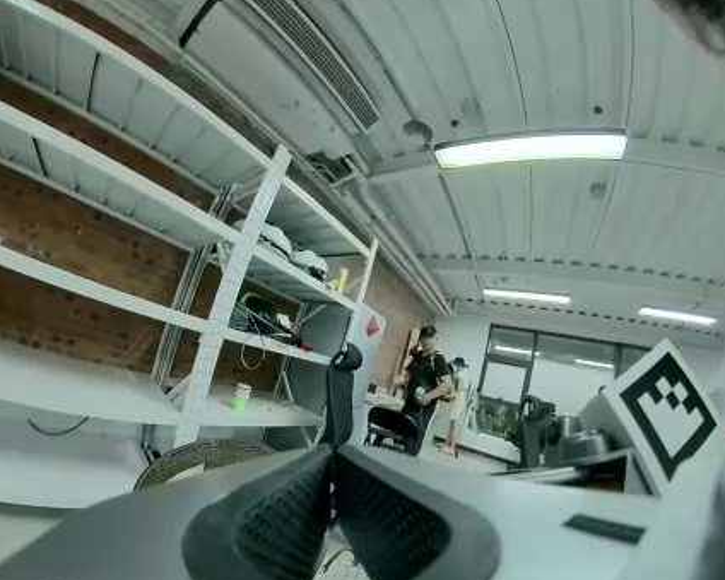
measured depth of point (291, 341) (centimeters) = 139
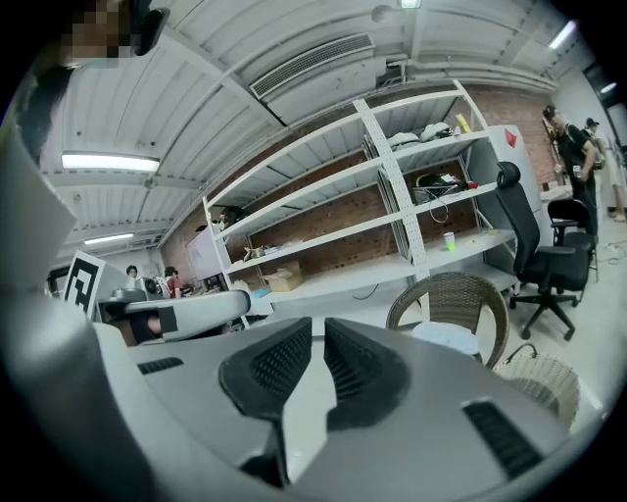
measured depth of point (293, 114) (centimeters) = 142
